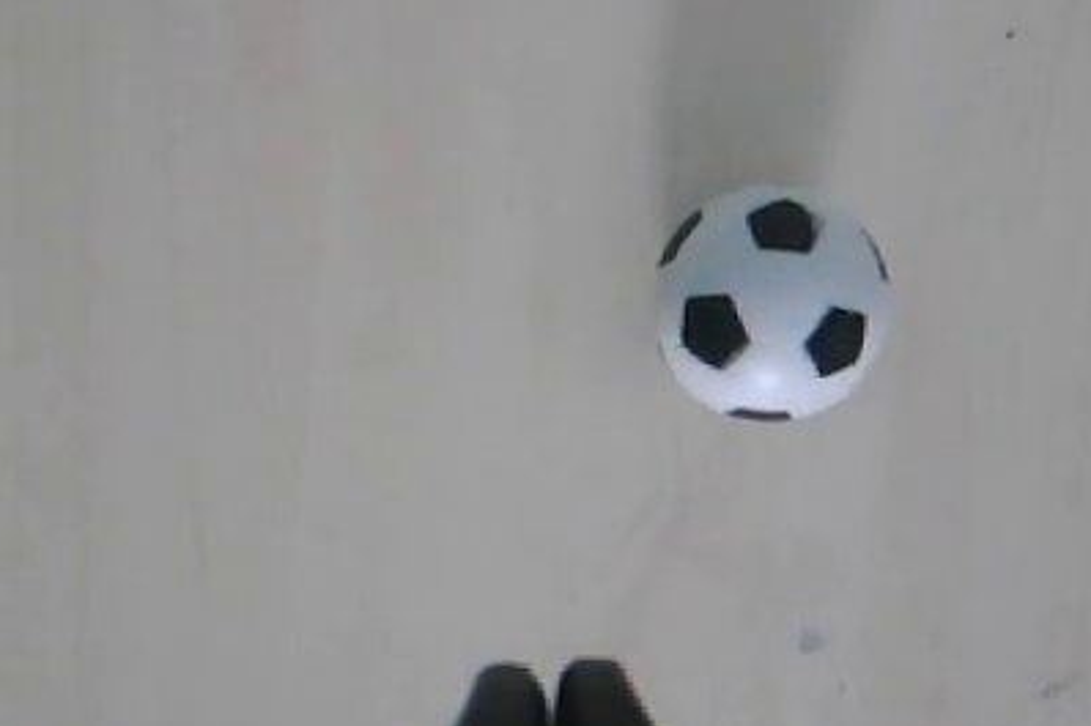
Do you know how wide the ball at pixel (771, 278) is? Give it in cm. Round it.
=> About 3 centimeters.
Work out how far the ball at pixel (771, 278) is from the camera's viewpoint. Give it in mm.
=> About 189 millimeters from the camera.
